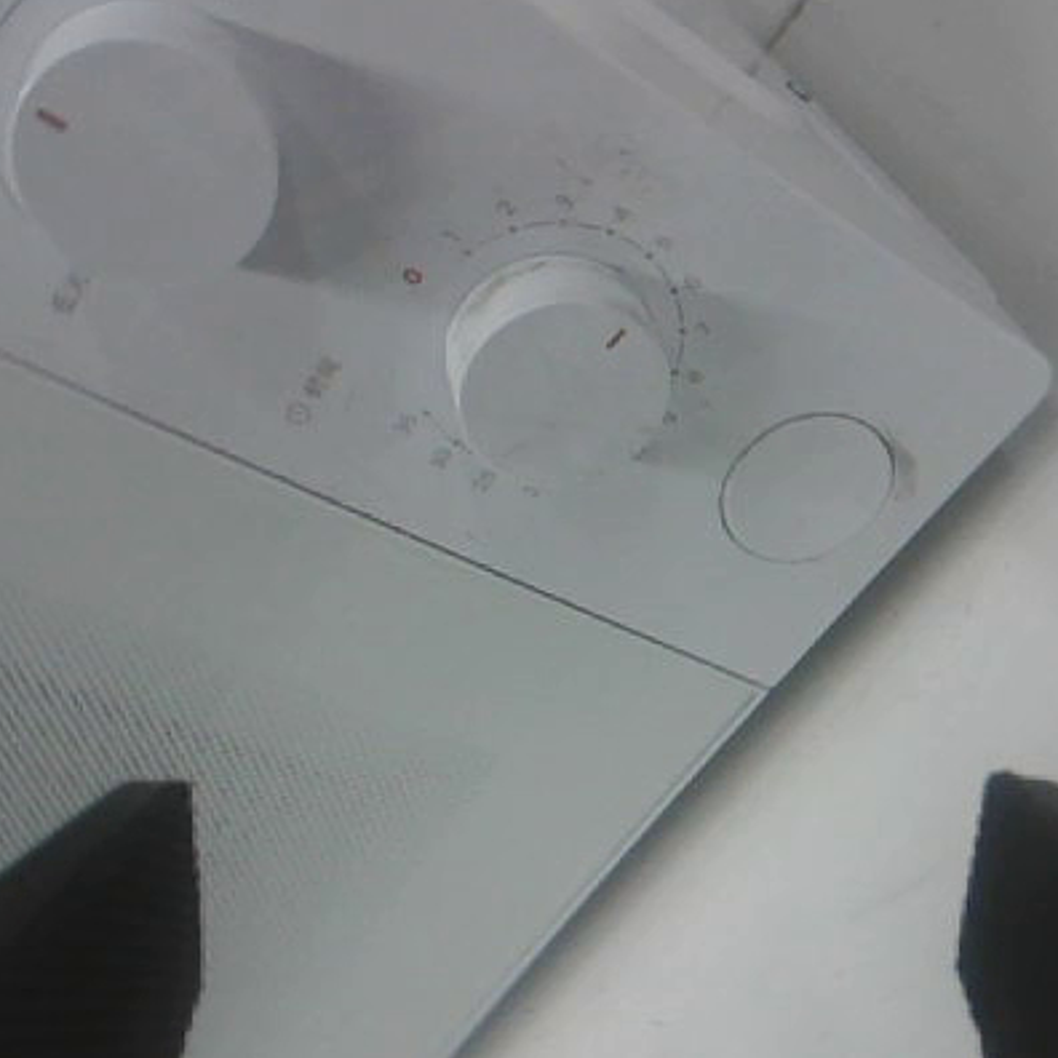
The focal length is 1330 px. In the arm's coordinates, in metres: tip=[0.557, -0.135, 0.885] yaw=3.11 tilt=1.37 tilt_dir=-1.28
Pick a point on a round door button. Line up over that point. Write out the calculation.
Round door button: at (805, 490)
Going straight down, the gripper lands: right of the image
Gap right in the image ≈ -0.029 m
Gap up in the image ≈ 0.132 m
Image right, in the arm's axes = (cos(yaw), sin(yaw)) = (cos(3.11), sin(3.11)) = (-1.000, 0.032)
Image up, in the arm's axes = (-sin(yaw), cos(yaw)) = (-0.032, -1.000)
Move = gap right * image right + gap up * image up = -0.029 * (-1.000, 0.032) + 0.132 * (-0.032, -1.000) = (0.025, -0.133) m
Goal = tip + move = (0.557, -0.135) + (0.025, -0.133) = (0.582, -0.268) m
Distance to move = sqrt(0.025^2 + (-0.133)^2) = 0.135 m
Lined up before moving (within 0.02 m)? 0.135 >= 0.02, so no
